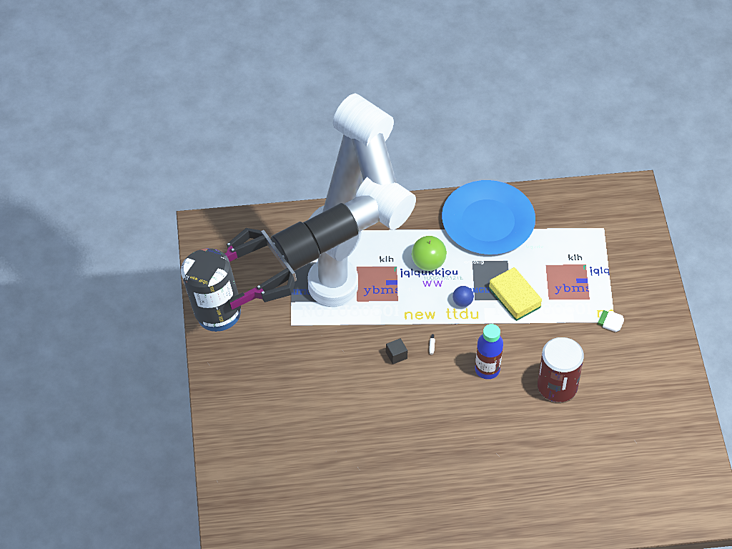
How far back from the lens is the cube at (396, 351)? Use m. Round it.
Answer:
Roughly 3.4 m.
How far is the plate at (488, 216) to the jar at (211, 289)? Use m. Round it.
Answer:
Roughly 0.7 m.
Am I right that the ball at (462, 296) is closer to the camera than the point at (76, 53), or not? Answer yes or no.
Answer:
Yes.
How far apart are the point at (209, 273) and the cube at (396, 351) in real space, point to point? Use m. Round it.
Answer:
Roughly 0.5 m.
The plate at (488, 216) vs the jar at (211, 289): is the first one farther from the camera? Answer yes or no.
Answer:
Yes.
Give me the depth of the point at (209, 273). Use m. Round it.
Answer:
Roughly 3.1 m.
